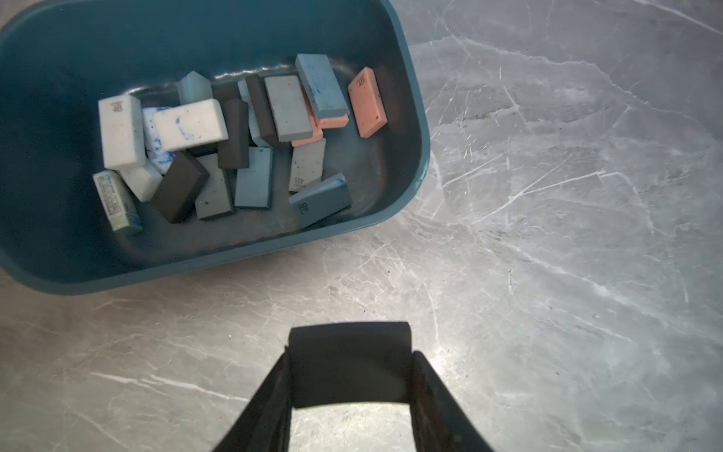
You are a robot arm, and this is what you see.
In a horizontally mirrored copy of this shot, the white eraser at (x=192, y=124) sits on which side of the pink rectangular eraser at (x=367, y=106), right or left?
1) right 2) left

1

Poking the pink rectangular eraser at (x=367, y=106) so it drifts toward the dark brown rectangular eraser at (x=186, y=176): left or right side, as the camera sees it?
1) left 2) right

2

